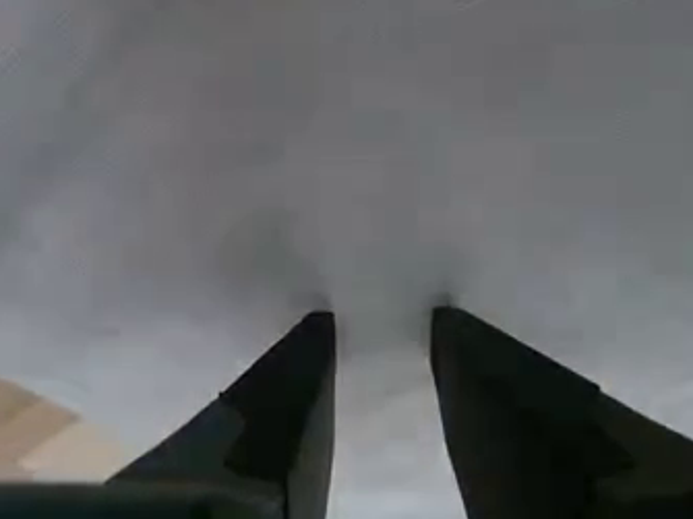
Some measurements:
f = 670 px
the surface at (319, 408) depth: 7.6 cm
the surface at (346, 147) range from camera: 9.8 cm
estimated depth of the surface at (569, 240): 10.5 cm
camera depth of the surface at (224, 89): 9.3 cm
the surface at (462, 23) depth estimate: 8.7 cm
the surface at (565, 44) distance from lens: 8.8 cm
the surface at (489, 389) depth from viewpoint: 7.9 cm
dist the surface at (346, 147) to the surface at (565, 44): 3.3 cm
